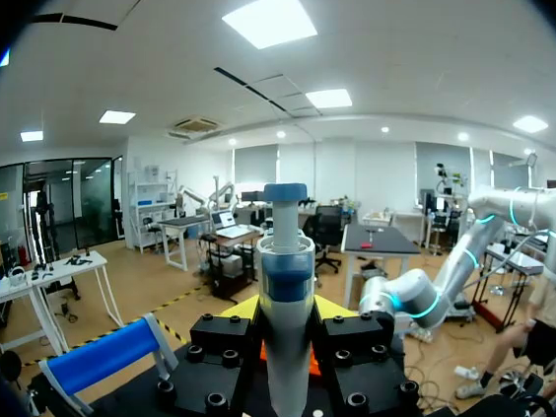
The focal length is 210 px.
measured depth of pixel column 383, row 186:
4.588 metres
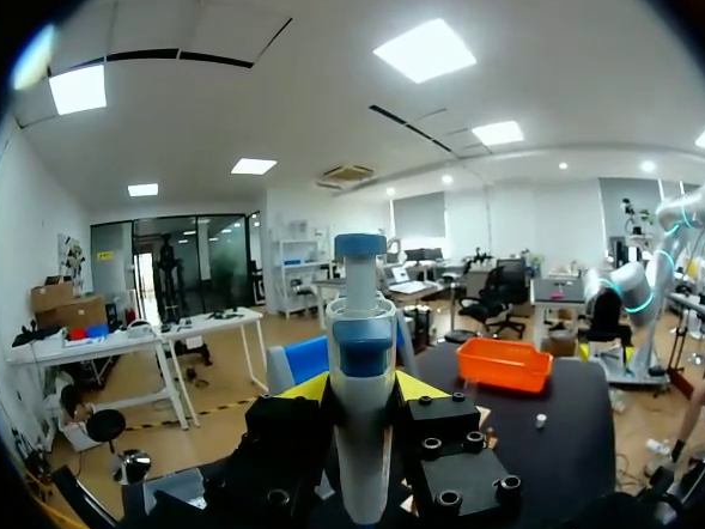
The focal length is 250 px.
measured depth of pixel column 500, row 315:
3.226 metres
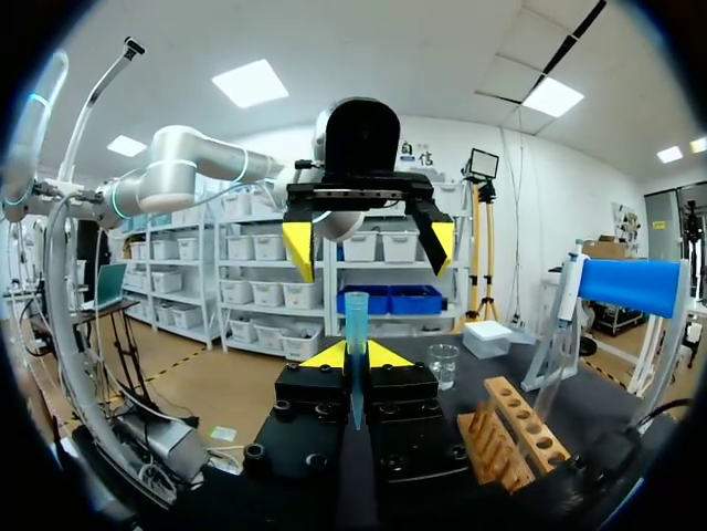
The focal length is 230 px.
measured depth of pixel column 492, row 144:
2.242 metres
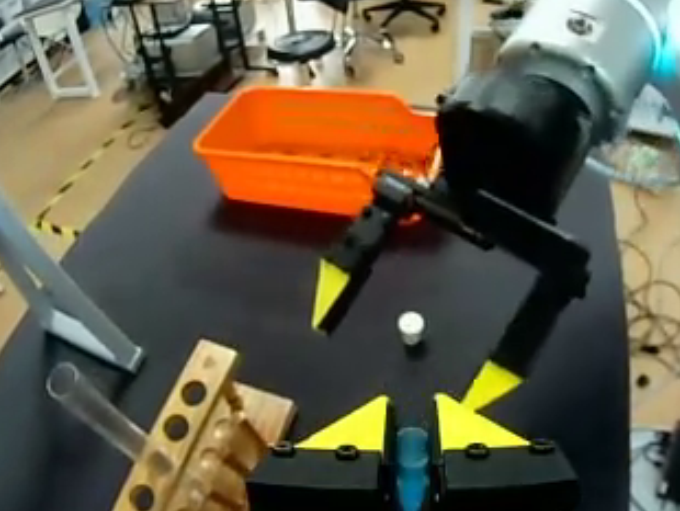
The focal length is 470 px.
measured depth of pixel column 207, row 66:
2.488 metres
